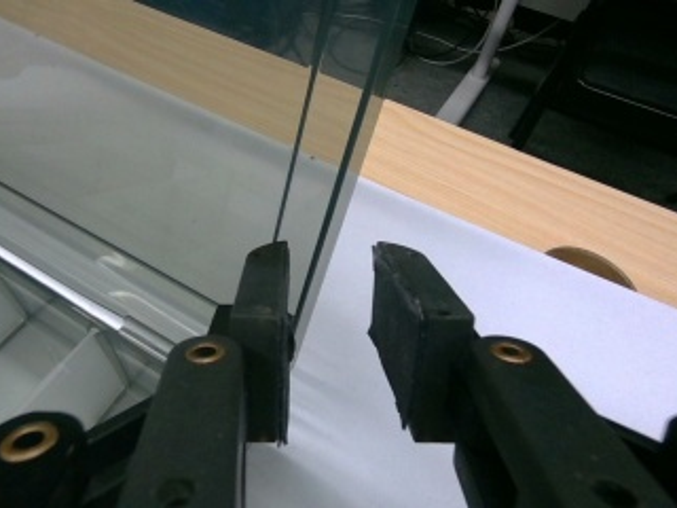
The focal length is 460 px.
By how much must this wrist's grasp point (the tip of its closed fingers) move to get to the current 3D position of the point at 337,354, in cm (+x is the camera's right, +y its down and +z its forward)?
(0.2, 3.1, 5.9)

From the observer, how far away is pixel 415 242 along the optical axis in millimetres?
210

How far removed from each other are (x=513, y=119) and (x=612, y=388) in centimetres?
138.2

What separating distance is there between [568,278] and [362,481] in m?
0.126

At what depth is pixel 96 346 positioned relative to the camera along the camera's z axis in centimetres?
12.0

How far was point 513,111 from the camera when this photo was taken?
4.738 ft

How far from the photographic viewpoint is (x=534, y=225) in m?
0.261

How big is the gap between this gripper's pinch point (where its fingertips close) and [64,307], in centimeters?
7.8

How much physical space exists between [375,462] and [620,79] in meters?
0.869

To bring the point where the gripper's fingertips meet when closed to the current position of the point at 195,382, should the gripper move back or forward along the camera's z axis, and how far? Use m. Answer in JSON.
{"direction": "back", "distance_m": 0.052}

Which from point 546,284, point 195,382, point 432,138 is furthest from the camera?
point 432,138

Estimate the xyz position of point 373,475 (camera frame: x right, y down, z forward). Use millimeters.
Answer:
(11, 71, 149)

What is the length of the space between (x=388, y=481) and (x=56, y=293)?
0.385 feet

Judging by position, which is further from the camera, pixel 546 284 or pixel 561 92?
pixel 561 92

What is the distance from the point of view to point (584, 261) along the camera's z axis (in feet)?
0.823

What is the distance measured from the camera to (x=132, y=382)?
0.141 metres

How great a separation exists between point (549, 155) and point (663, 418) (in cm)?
131.3

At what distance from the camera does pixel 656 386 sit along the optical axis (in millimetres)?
184

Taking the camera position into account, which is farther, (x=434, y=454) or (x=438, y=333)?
(x=434, y=454)

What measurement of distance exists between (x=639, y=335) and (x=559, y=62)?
82.1cm

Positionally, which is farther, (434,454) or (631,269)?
(631,269)

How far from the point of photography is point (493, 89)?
1495 millimetres

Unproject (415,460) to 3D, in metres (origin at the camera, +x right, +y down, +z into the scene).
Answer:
(0.025, 0.068, 0.154)

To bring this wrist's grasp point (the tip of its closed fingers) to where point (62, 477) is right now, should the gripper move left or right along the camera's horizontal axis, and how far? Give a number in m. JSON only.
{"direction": "left", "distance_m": 0.028}

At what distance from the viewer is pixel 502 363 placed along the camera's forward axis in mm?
68

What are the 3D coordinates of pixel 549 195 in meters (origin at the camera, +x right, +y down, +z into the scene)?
(0.119, -0.033, 0.275)

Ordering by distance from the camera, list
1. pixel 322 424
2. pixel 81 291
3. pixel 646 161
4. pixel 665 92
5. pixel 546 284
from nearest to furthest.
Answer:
pixel 81 291 < pixel 322 424 < pixel 546 284 < pixel 665 92 < pixel 646 161
